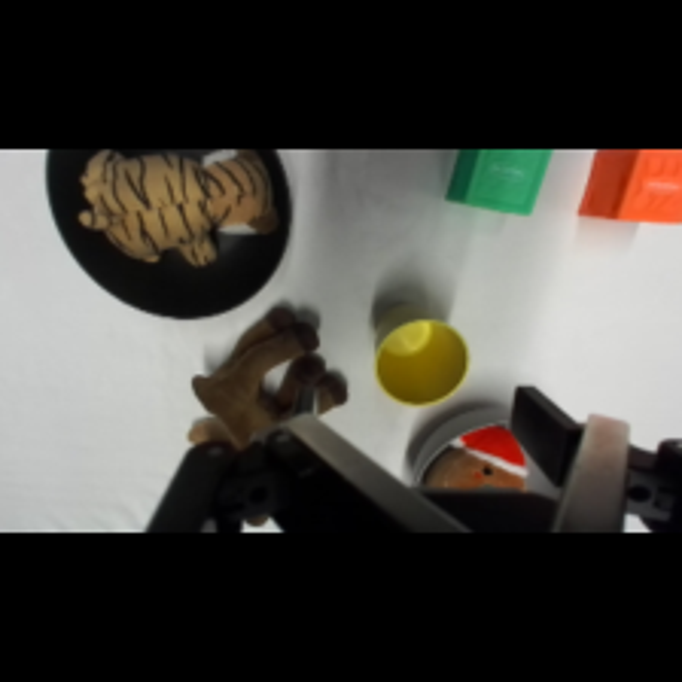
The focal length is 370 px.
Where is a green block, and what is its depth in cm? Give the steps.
Location: (497, 178)
Edges: (458, 166), (541, 184)
Span in the image = sqrt((541 - 458)^2 + (184 - 166)^2) = 85 px
Physical span ≈ 6.6 cm
Distance = focal length * physical span / span in the image = 370 * 6.6 / 85 = 28.7 cm
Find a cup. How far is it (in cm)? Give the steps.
Location: (421, 360)
Edges: (393, 398), (440, 320)
Span in the image = sqrt((440 - 393)^2 + (398 - 320)^2) = 91 px
Physical span ≈ 8.6 cm
Distance = focal length * physical span / span in the image = 370 * 8.6 / 91 = 35.0 cm
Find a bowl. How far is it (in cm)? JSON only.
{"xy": [181, 293], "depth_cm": 32.5}
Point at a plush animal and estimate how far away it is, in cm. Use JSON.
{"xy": [245, 388], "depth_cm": 33.9}
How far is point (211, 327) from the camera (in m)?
0.373
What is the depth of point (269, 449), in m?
0.105
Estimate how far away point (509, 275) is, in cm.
36.5
